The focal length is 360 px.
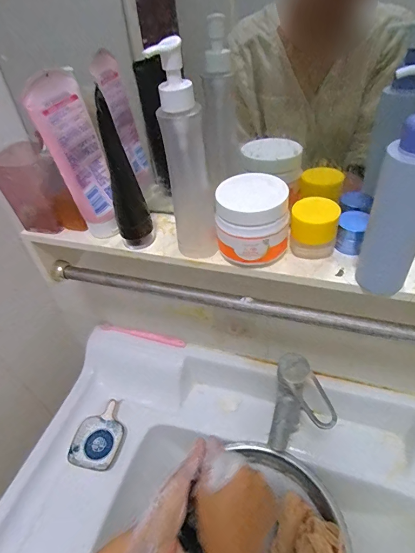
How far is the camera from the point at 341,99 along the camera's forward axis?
0.750 metres

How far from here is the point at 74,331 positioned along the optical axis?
72.9 centimetres

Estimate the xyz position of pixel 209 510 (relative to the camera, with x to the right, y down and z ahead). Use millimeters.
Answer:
(2, 227, 347)

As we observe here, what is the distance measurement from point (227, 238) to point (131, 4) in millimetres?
812

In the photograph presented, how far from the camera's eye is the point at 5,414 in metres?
0.646

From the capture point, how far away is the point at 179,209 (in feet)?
1.209

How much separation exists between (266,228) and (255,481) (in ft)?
0.825

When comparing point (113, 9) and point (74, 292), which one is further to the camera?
point (113, 9)

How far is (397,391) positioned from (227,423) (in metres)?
0.286

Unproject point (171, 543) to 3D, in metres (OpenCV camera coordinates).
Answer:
(-0.035, 0.258, 0.346)

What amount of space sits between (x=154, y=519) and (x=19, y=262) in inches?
18.79

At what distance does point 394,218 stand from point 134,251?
0.263m

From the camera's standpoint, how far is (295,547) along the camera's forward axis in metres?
0.508

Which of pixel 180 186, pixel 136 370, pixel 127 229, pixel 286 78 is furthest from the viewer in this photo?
pixel 286 78

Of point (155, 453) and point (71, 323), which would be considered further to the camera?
point (71, 323)

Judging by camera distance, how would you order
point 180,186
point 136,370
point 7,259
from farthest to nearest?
point 136,370 → point 7,259 → point 180,186

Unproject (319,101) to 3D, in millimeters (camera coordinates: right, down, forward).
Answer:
(239, -375, 767)

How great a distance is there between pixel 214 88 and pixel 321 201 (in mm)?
166

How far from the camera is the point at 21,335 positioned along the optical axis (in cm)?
64.9

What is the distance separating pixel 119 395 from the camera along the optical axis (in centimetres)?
66.9

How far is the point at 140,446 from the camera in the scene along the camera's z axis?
63.7 cm

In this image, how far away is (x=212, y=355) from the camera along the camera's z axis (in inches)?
26.77

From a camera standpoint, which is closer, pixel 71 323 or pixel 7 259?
pixel 7 259
